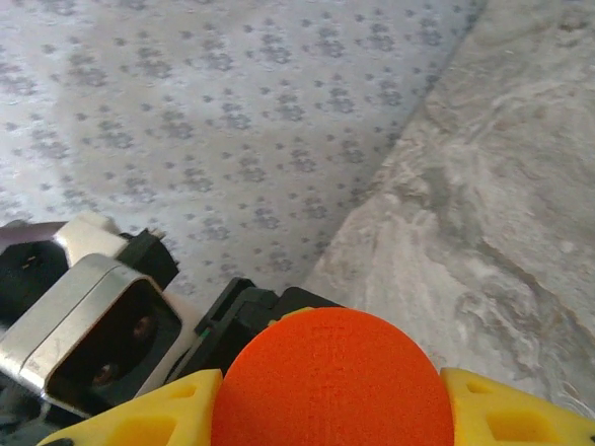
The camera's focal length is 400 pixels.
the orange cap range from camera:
7.8 centimetres.
